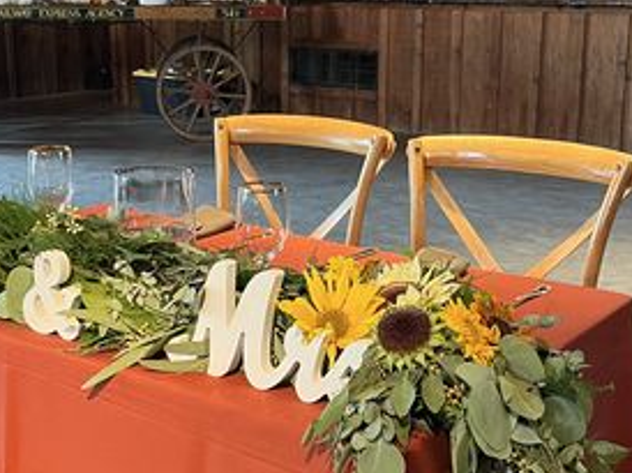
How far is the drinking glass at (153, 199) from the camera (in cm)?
177.0
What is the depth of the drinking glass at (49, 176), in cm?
189.6
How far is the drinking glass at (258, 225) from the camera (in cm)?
179.4
